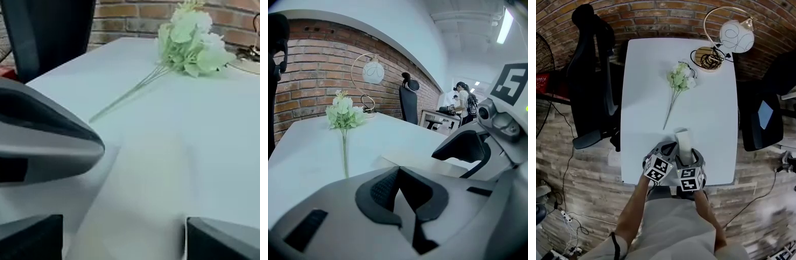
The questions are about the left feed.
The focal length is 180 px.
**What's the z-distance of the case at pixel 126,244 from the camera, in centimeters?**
11.1

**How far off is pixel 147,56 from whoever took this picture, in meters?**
0.433

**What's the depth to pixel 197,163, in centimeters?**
16.7

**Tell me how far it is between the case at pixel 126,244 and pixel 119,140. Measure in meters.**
0.110

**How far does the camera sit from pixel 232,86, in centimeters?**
29.9

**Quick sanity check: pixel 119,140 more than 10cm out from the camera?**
yes

